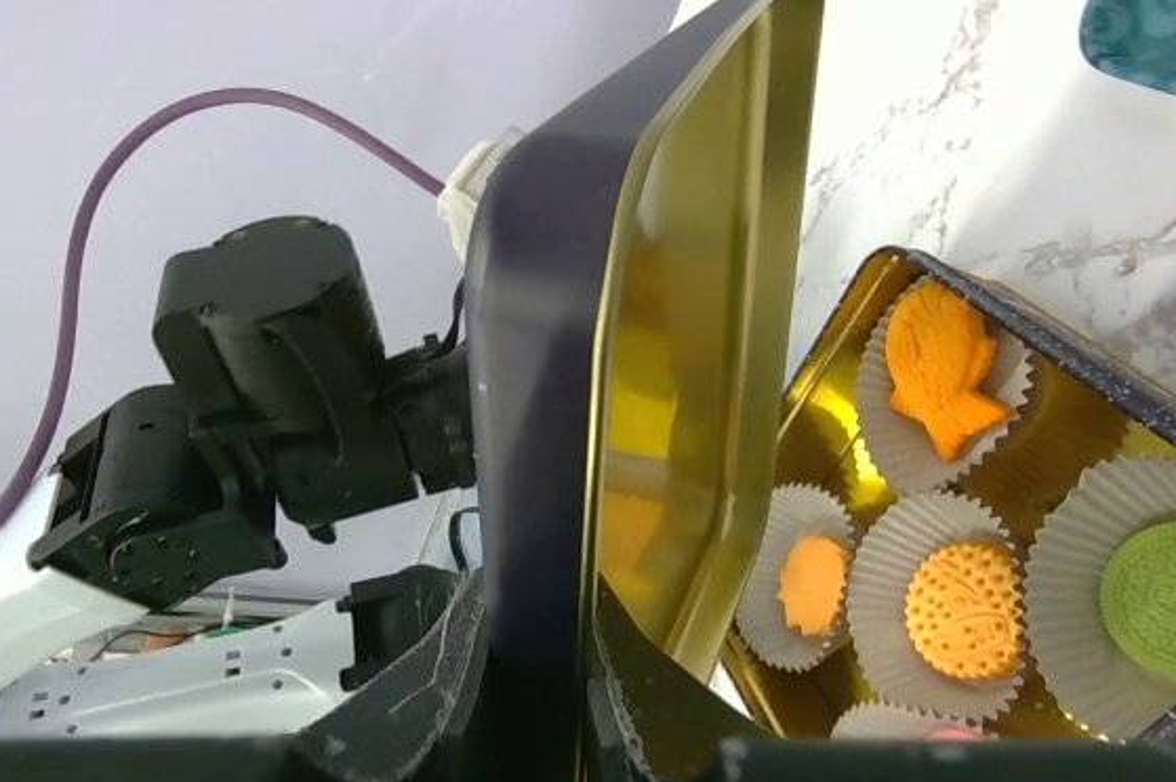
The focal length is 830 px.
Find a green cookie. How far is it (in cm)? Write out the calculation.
Location: (1168, 600)
Edge pixels: (1162, 522), (1162, 673)
Span in pixels = 673 - 522 = 151 px
Physical span ≈ 4.2 cm
Distance from the camera = focal length × physical span / span in pixels = 830 × 4.2 / 151 = 23.1 cm
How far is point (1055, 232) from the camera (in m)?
0.287
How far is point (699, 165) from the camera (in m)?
0.189
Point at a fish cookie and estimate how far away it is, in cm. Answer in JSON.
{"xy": [935, 366], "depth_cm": 29.3}
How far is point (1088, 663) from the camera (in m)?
0.249
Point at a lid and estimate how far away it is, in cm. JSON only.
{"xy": [554, 278], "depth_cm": 8.1}
